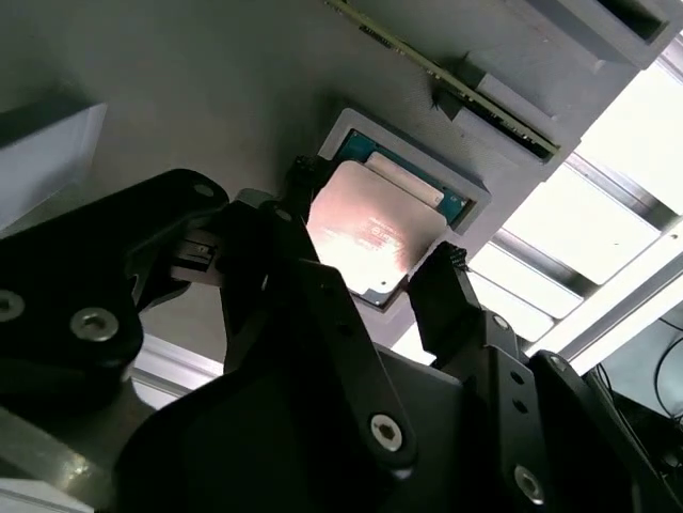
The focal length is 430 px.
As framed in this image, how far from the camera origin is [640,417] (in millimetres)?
1437

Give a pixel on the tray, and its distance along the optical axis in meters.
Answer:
[215, 87], 0.134 meters

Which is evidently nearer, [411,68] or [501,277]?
[411,68]

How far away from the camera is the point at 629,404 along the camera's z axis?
139.9 centimetres

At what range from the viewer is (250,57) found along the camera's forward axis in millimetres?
129

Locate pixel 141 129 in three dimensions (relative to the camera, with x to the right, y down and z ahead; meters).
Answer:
(-0.067, -0.042, 0.142)

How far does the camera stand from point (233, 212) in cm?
11.0

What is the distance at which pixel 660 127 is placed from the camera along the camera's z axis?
14.5 centimetres

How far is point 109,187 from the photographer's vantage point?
15.3 centimetres

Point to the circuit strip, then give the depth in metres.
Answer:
(424, 61), 0.112 metres

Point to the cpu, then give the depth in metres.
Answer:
[368,236], 0.145 metres

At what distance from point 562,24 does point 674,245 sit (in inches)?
4.34

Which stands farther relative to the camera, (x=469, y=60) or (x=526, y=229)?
(x=526, y=229)

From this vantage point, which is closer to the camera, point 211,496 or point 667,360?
point 211,496

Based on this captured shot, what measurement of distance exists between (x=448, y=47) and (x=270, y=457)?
0.396 ft

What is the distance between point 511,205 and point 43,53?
163mm

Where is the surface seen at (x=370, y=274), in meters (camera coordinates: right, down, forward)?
(0.011, 0.007, 0.154)

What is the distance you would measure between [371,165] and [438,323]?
0.054 meters

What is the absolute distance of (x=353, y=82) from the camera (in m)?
0.133

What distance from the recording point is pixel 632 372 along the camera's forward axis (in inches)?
47.62
